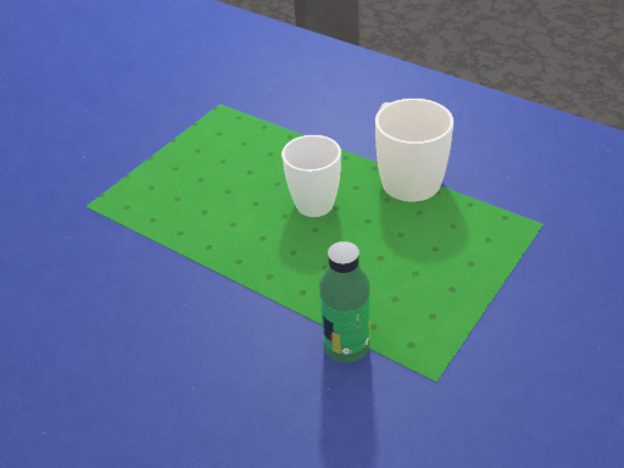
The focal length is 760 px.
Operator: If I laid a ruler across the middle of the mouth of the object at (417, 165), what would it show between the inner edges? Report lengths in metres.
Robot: 0.090m
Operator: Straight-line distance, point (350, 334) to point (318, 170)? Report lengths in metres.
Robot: 0.228m
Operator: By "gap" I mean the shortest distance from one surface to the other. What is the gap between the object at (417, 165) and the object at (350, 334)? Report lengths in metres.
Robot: 0.213m
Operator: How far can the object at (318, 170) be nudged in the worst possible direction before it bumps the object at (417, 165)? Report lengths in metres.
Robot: 0.051m
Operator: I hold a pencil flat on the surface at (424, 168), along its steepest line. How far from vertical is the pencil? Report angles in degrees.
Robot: 4 degrees
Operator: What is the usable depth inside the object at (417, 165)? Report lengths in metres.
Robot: 0.094m
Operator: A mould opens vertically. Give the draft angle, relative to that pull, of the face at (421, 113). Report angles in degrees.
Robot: 1 degree
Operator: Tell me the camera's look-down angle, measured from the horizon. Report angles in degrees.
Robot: 43 degrees
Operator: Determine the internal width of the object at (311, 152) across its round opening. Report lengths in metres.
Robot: 0.068m
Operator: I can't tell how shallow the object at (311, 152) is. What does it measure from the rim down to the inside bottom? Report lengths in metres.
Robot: 0.083m
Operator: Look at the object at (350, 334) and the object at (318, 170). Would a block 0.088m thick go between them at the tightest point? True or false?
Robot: true
